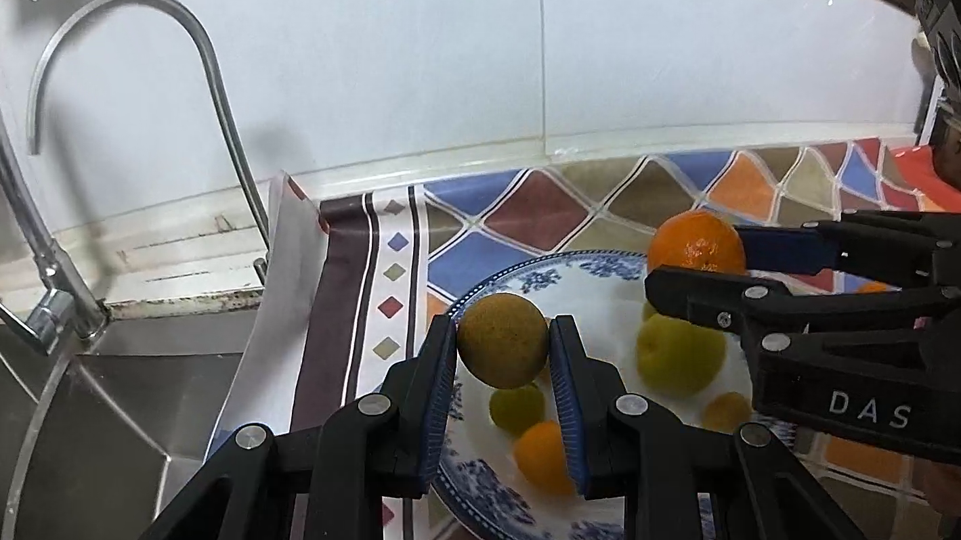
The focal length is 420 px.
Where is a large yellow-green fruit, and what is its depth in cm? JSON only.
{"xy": [677, 355], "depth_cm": 18.5}
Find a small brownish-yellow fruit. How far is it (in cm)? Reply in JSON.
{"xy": [500, 331], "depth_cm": 11.4}
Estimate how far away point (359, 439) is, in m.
0.07
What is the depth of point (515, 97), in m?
0.33
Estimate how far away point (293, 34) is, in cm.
26.7
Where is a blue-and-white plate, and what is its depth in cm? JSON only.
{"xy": [572, 536], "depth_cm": 13.9}
